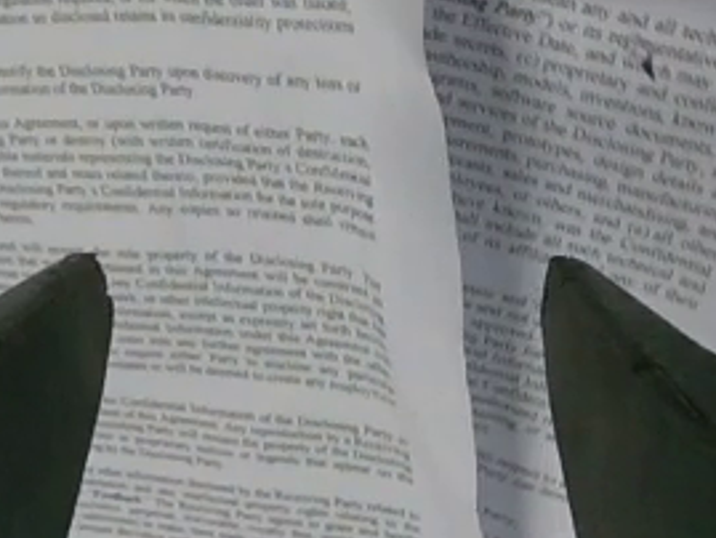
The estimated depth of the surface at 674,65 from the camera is one hundred ninety-two millimetres.
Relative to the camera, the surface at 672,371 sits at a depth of one hundred millimetres.
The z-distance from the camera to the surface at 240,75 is two hundred twenty-five millimetres.
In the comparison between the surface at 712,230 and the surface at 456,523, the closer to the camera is the surface at 712,230.
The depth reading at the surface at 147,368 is two hundred eighty-five millimetres.
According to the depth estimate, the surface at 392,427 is two hundred sixty-six millimetres from the camera.
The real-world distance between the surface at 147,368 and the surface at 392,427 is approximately sixty-nine millimetres.
